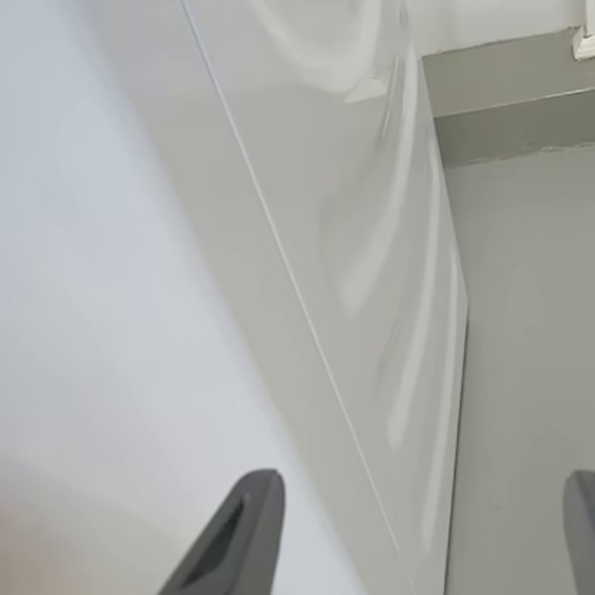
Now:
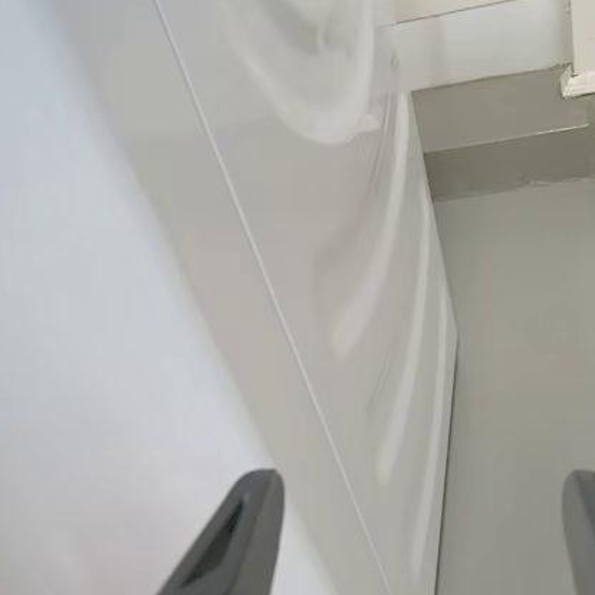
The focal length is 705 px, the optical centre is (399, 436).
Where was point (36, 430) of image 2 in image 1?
[34, 385]
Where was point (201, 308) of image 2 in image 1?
[203, 250]
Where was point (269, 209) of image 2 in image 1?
[274, 151]
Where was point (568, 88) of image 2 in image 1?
[581, 49]
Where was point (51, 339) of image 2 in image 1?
[45, 286]
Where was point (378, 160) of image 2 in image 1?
[385, 125]
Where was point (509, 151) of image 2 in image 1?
[520, 115]
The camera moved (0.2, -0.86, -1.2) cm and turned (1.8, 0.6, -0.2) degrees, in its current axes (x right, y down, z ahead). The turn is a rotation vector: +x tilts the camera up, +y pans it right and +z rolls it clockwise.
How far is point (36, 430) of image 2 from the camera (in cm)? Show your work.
Match in image 1: (34, 385)
Lens distortion: small
With the camera's turn undone = (34, 385) rotated by (-1.8, -0.6, 0.2) degrees = (25, 406)
Disparity in y = 406 − 430 = -24 px
Pixels from centre = 406 − 436 = -30 px
Depth = (focal length × move down − pixels from centre × move ahead) / disparity = (705 × (-0.86) − (-30) × (-1.2)) / (-24) = (-606.3 − 36) / (-24) = -642.3 / (-24) = 26.8 cm
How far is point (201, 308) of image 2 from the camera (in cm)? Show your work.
Match in image 1: (203, 250)
Lens distortion: small
With the camera's turn undone = (203, 250) rotated by (-1.8, -0.6, 0.2) degrees = (197, 272)
Disparity in y = 272 − 308 = -36 px
Pixels from centre = 272 − 436 = -164 px
Depth = (focal length × move down − pixels from centre × move ahead) / disparity = (705 × (-0.86) − (-164) × (-1.2)) / (-36) = (-606.3 − 196.8) / (-36) = -803.1 / (-36) = 22.3 cm
